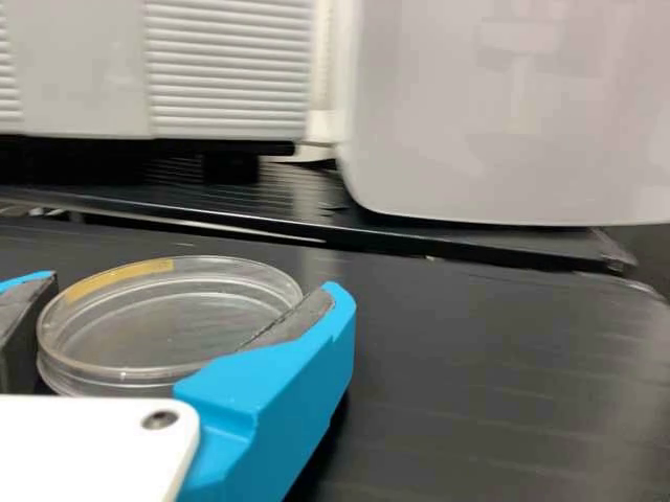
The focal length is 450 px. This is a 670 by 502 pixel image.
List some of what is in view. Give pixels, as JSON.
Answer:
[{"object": "petri dish", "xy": [158, 314]}]

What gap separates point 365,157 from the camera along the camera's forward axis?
318 mm

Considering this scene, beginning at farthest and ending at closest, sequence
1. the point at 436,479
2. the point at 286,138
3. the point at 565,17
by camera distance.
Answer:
the point at 286,138 > the point at 565,17 > the point at 436,479

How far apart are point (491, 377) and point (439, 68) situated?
196 mm

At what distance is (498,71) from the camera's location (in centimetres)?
28.8

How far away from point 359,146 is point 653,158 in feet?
0.652

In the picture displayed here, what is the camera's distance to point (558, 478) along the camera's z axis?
0.141 meters

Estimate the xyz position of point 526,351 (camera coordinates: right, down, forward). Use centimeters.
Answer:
(8.4, 4.5, 20.2)

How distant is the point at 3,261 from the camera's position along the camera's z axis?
0.240 m

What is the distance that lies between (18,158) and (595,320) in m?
0.442

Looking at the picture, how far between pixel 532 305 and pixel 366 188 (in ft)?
0.458

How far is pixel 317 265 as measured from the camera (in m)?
0.270

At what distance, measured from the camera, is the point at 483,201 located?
33.0 cm

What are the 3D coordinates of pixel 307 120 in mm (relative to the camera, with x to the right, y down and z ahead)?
(-25, -115, 406)

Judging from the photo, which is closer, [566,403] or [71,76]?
[566,403]

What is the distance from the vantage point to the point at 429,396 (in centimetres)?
17.0

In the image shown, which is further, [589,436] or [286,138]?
[286,138]

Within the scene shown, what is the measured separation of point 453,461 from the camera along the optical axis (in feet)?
0.474
